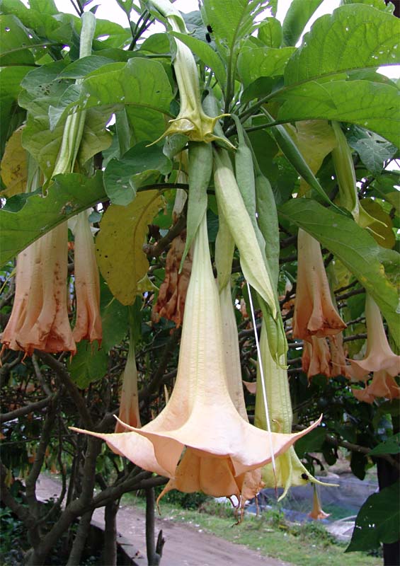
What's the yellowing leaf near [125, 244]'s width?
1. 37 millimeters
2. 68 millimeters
2

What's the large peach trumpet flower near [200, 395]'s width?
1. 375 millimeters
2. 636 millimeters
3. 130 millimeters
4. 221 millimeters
4

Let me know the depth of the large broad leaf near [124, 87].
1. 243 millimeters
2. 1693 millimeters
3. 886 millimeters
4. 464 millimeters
3

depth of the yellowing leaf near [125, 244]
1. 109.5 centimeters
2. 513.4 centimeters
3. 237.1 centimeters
1

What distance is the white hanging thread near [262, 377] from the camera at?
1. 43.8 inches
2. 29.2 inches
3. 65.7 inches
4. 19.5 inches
2

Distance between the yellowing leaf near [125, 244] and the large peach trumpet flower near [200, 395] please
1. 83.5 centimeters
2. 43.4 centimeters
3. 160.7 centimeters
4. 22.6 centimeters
2

